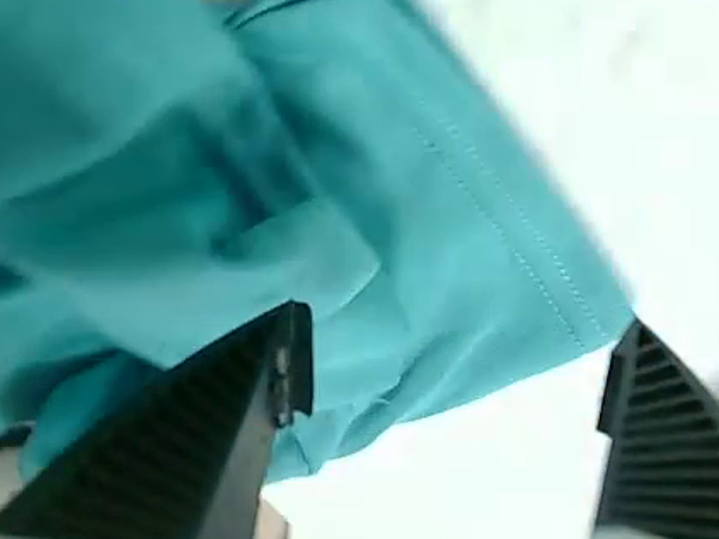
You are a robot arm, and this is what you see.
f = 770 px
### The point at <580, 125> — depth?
about 16.8 centimeters

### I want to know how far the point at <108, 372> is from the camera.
about 20.4 centimeters

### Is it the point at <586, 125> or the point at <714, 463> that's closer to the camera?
the point at <714, 463>

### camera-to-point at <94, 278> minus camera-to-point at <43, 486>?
about 7.5 centimeters

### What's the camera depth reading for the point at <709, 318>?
about 19.7 centimeters

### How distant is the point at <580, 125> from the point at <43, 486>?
about 12.8 centimeters

